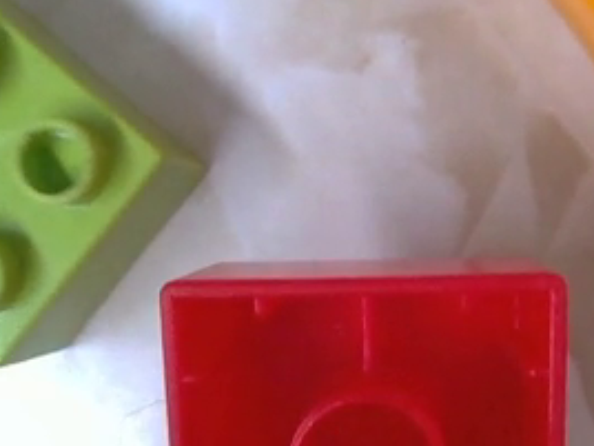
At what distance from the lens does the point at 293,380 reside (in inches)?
2.93

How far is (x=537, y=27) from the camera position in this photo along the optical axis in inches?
4.36

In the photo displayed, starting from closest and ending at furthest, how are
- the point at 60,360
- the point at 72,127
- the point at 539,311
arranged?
the point at 539,311 < the point at 72,127 < the point at 60,360

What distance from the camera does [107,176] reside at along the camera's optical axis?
0.322ft

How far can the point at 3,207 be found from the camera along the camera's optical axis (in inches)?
3.95

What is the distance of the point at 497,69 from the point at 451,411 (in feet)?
0.18

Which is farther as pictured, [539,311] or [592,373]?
[592,373]

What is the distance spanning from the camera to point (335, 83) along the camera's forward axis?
0.12 m

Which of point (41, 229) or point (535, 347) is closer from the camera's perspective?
point (535, 347)

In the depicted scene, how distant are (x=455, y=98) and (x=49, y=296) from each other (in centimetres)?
5.5

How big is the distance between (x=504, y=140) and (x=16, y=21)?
0.06 metres

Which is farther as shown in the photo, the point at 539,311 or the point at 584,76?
the point at 584,76

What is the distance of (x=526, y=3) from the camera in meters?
0.11

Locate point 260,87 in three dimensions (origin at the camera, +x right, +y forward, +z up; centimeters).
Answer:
(-0.4, 11.6, 1.7)

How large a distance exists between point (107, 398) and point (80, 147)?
37 millimetres

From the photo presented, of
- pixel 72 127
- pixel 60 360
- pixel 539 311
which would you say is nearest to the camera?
pixel 539 311

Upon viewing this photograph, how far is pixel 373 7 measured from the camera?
11.4 cm

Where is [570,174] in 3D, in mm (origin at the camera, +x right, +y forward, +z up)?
(35, 110, 6)

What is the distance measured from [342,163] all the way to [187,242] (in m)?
0.02

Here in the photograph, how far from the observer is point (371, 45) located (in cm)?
11.4

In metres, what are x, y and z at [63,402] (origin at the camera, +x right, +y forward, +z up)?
(-0.031, 0.119, -0.024)

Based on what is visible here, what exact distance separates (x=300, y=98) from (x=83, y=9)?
0.03 metres

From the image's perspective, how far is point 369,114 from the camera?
114 mm
